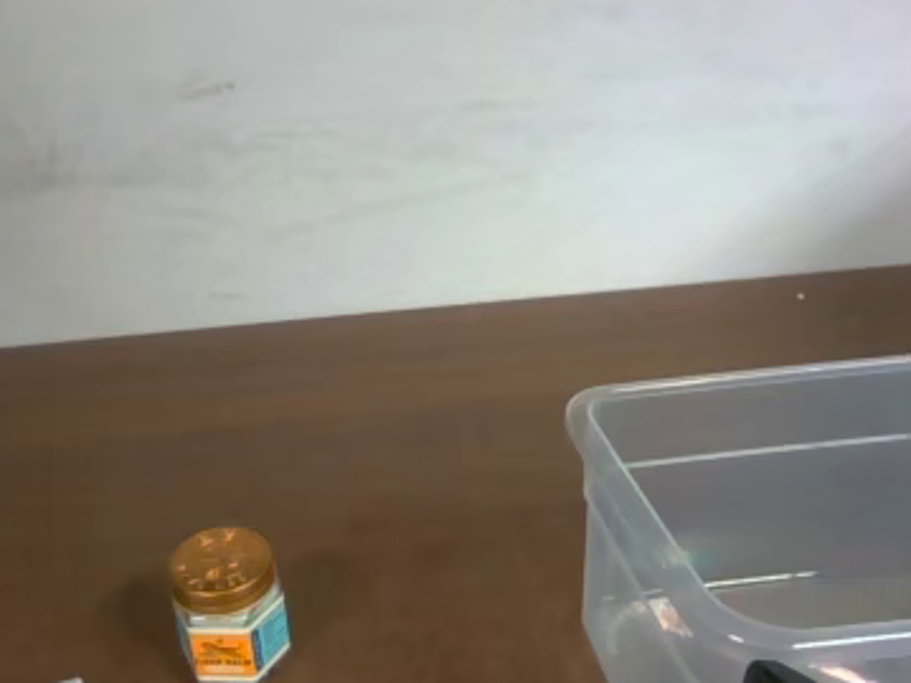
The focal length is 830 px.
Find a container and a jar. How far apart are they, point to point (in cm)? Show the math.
Container: at (858, 516), depth ≈ 32.4 cm
Jar: at (222, 564), depth ≈ 29.9 cm
Difference across the image ≈ 24.9 cm
Depth difference = 32.4 - 29.9 = 2.5 cm
Straight-line distance = √(difference across the image² + depth difference²) = √(24.9² + 2.5²) = 25.0 cm
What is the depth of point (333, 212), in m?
0.588
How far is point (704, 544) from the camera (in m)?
0.326
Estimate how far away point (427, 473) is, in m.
0.434
